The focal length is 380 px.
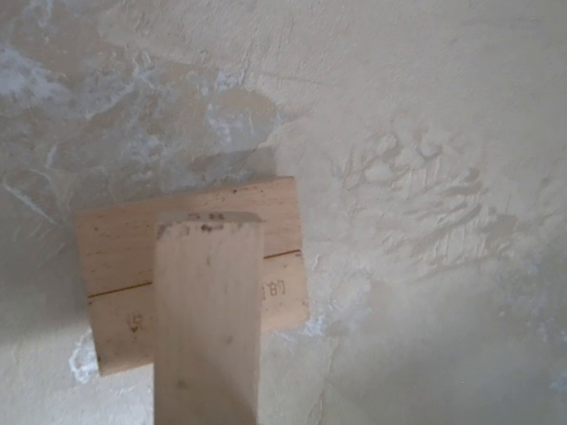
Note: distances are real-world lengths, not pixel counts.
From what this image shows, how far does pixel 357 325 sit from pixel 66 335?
4.53 inches

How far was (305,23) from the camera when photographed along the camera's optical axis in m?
0.15

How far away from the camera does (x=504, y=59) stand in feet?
0.64

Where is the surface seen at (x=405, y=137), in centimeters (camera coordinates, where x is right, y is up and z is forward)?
(4.9, 3.0, 17.5)

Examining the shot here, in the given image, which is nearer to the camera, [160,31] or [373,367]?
[160,31]

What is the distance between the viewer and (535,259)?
0.696 ft

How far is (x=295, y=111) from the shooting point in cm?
15.2

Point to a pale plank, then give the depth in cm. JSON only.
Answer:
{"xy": [207, 340], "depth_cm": 8.3}

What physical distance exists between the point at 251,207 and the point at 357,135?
0.196 feet

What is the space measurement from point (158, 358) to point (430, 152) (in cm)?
14.4

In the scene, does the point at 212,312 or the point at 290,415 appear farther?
the point at 290,415

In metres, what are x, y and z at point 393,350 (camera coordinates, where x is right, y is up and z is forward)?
(0.045, -0.056, 0.180)

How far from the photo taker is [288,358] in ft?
0.52

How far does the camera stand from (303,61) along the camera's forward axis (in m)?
0.15

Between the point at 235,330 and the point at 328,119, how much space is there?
9.8 centimetres

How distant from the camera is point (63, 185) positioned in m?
0.12

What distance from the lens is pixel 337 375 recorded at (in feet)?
0.55

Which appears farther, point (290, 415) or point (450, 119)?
point (450, 119)

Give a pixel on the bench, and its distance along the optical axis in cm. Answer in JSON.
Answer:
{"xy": [120, 247], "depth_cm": 11.3}
